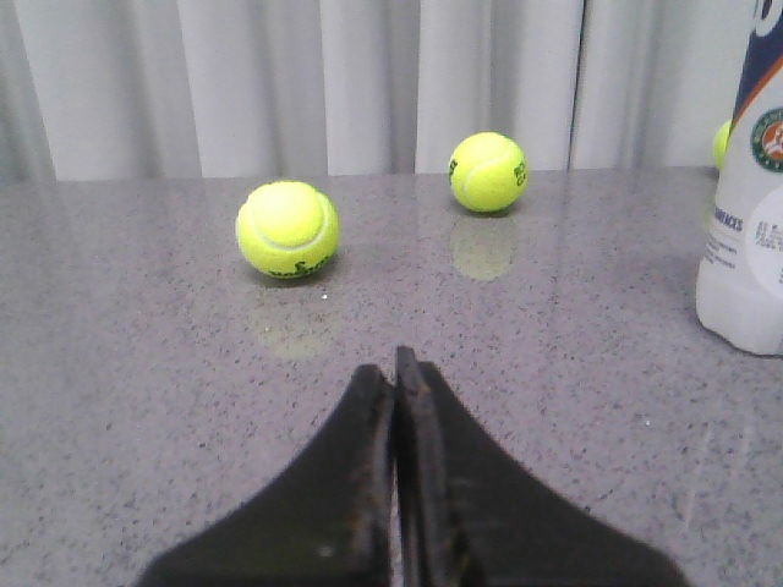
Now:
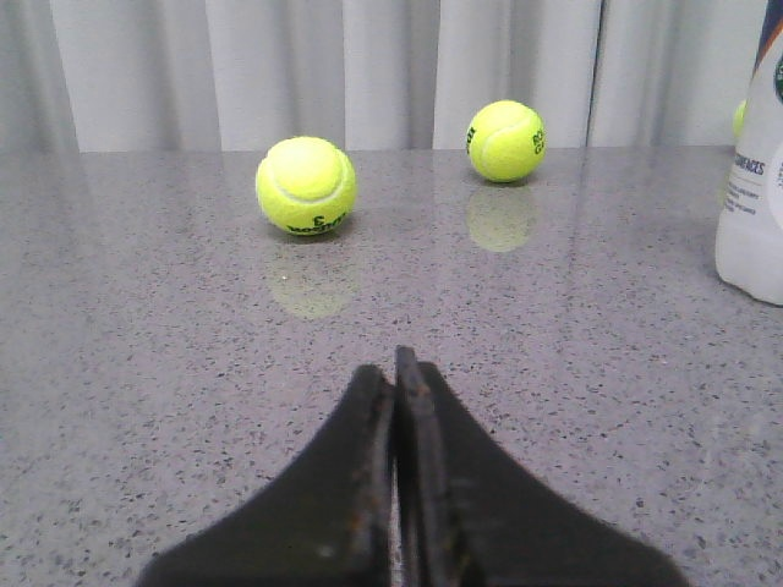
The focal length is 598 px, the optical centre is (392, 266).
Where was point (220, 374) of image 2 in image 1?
[202, 446]
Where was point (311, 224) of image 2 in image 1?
[293, 269]
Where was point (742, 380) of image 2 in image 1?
[723, 443]
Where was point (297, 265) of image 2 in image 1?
[280, 314]
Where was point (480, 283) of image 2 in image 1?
[464, 331]
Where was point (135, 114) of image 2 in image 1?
[113, 142]
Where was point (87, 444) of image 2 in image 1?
[66, 532]
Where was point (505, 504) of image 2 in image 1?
on the gripper
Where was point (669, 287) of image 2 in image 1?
[651, 335]
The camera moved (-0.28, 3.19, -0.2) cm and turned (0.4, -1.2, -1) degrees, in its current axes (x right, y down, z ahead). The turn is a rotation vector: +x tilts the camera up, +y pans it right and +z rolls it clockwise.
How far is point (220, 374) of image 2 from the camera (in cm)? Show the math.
Same point in image 1: (202, 446)
Lens distortion: small
Without the rotation = (202, 446) rotated by (-0.4, 1.2, 1) degrees = (212, 446)
Disparity in y = 446 - 374 = 72 px
Pixels from centre = 446 - 266 = 180 px
Depth = (focal length * move down - pixels from centre * move ahead) / disparity = (598 * 3.19 - 180 * (-0.2)) / 72 = (1907.62 - (-36)) / 72 = 1943.62 / 72 = 27.0 cm
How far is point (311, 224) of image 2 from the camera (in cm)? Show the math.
Same point in image 1: (293, 269)
Lens distortion: small
Without the rotation = (293, 269) rotated by (-0.4, 1.2, 1) degrees = (306, 272)
Disparity in y = 272 - 224 = 48 px
Pixels from centre = 272 - 266 = 6 px
Depth = (focal length * move down - pixels from centre * move ahead) / disparity = (598 * 3.19 - 6 * (-0.2)) / 48 = (1907.62 - (-1.2)) / 48 = 1908.82 / 48 = 39.8 cm
